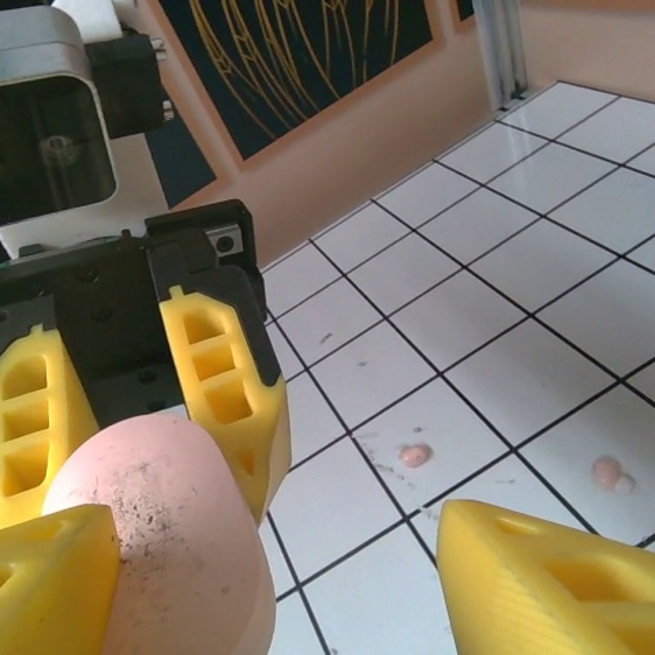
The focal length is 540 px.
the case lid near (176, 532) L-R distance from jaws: 0.7 in to the left
